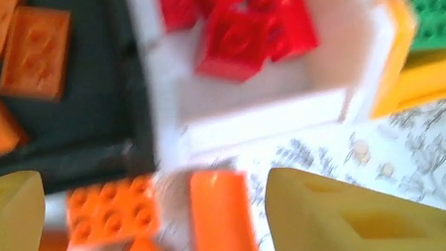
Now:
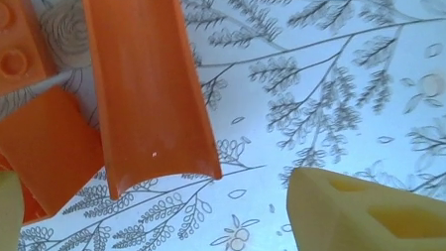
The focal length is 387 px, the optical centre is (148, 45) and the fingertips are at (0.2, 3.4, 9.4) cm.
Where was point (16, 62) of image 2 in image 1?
[141, 215]
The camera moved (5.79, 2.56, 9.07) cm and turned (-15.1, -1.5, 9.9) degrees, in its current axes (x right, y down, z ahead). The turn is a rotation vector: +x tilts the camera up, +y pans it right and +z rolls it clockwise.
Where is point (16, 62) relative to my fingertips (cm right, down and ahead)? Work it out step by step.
In image 1: (141, 215)
Lens distortion: small
Without the rotation = (141, 215) rotated by (15.1, 1.5, -9.9) degrees = (170, 102)
Shift in x = 170 − 16 = 154 px
Pixels from centre = 170 − 148 = 22 px
Depth = (focal length × move right − pixels from centre × move ahead) ÷ shift = (387 × 5.79 − 22 × 9.07) ÷ 154 = (2240.73 − 199.54) ÷ 154 = 2041.19 ÷ 154 = 13.3 cm
Right of the camera = (x − centre x) × depth ÷ focal length = (16 − 148) × 13.3 ÷ 387 = -4.5 cm
Down from the camera = (y − centre y) × depth ÷ focal length = (62 − 45) × 13.3 ÷ 387 = 0.6 cm
From the fingertips = (right, down, depth) − fingertips = (-4.5, 0.6, 13.3) − (0.2, 3.4, 9.4) = (-4.7, -2.8, 3.9) cm
Would closing now pinch that exact spot? no
